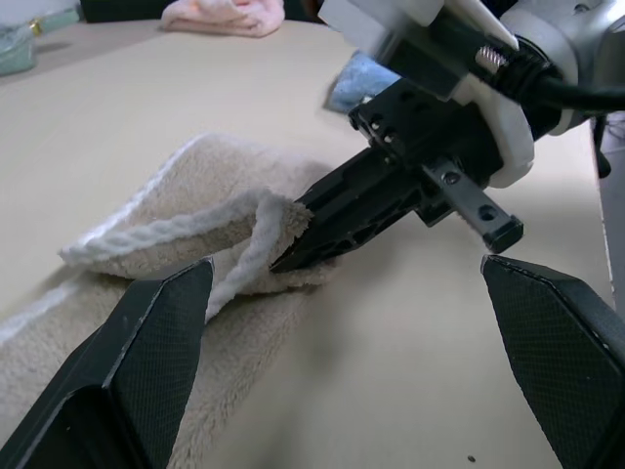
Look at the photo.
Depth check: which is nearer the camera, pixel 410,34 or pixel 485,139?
pixel 410,34
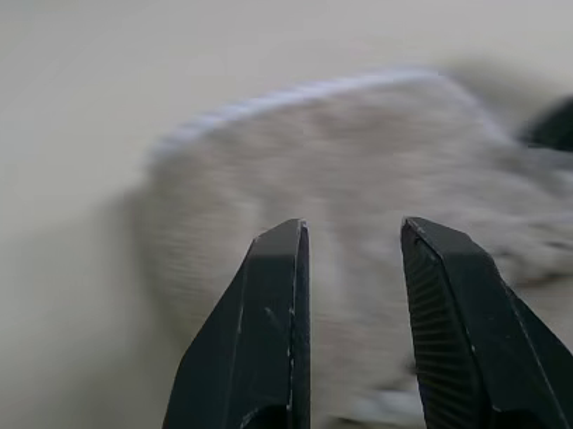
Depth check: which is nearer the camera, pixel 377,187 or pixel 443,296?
pixel 443,296
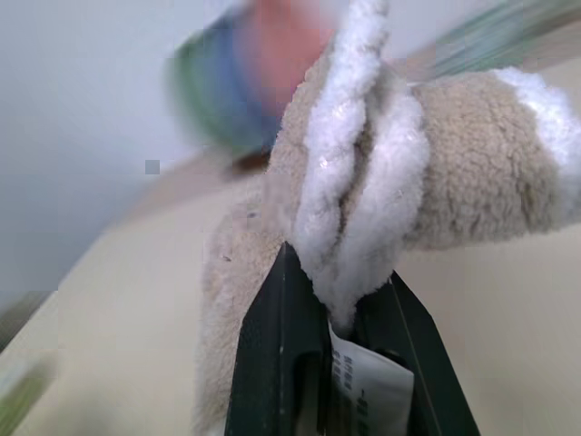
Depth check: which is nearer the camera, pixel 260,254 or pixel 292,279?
pixel 292,279
